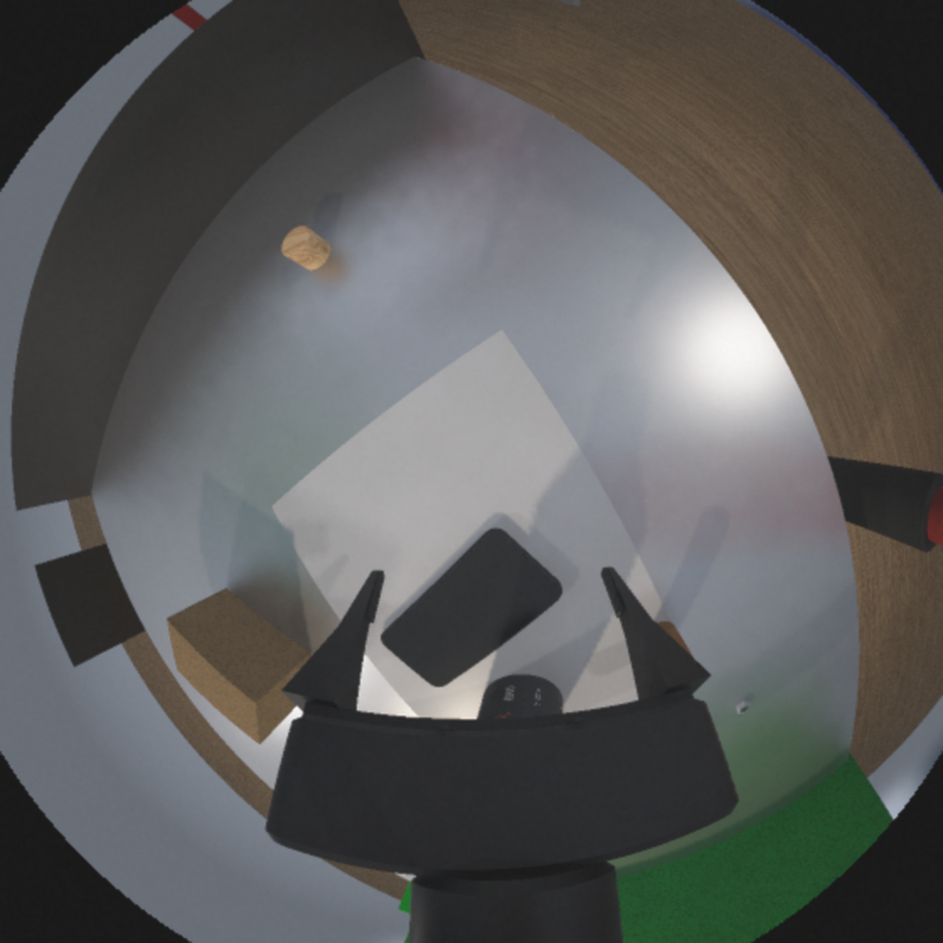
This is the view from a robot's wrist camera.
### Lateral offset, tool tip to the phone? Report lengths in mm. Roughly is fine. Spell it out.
left: nine millimetres

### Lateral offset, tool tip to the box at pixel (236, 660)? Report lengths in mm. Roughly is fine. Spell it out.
left: two hundred twenty-one millimetres

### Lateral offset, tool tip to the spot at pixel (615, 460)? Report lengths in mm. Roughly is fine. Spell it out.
right: eighty-three millimetres

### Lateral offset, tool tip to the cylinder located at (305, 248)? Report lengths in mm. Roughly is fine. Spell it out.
left: one hundred thirty-seven millimetres

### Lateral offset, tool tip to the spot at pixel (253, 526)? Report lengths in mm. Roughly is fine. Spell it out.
left: two hundred sixteen millimetres

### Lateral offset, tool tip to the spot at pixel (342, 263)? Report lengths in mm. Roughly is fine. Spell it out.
left: one hundred fourteen millimetres

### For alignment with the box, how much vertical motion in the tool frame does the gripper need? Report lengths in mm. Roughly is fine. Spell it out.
down: one hundred fifty-six millimetres

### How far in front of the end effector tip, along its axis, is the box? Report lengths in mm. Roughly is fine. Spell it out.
fifteen millimetres

